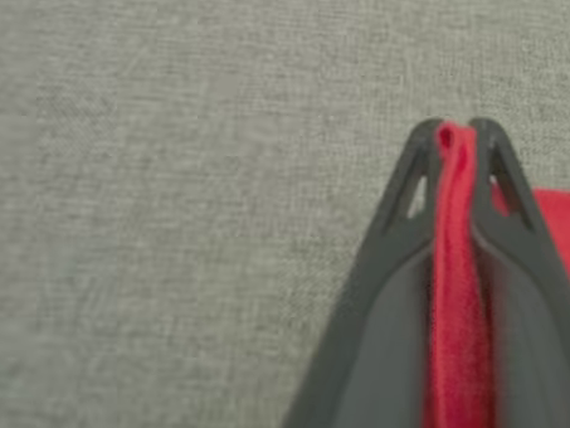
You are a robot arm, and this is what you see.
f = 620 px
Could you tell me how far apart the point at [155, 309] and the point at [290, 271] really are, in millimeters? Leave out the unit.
24
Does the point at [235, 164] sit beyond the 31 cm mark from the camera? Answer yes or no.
No
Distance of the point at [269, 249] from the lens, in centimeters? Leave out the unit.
13
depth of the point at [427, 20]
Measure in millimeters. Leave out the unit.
163
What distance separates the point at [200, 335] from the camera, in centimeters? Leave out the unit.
12
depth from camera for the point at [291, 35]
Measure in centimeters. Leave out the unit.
16
